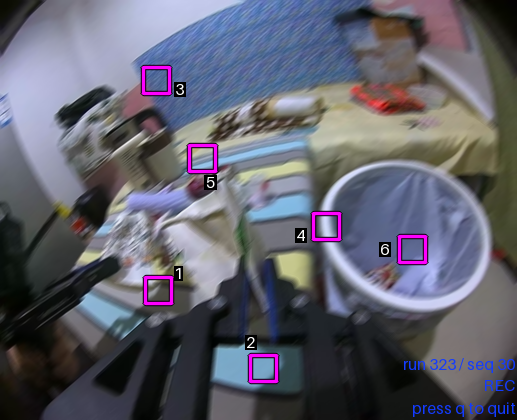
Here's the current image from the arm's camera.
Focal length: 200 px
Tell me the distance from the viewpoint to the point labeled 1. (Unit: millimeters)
234 millimeters

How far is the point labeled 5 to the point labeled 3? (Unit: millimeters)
1342 millimeters

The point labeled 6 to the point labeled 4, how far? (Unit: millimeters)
214 millimeters

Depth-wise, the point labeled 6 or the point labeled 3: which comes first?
the point labeled 6

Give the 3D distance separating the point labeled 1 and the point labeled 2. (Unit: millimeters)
173 millimeters

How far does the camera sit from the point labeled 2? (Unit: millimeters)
131 millimeters

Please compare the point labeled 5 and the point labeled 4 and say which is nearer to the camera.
the point labeled 4

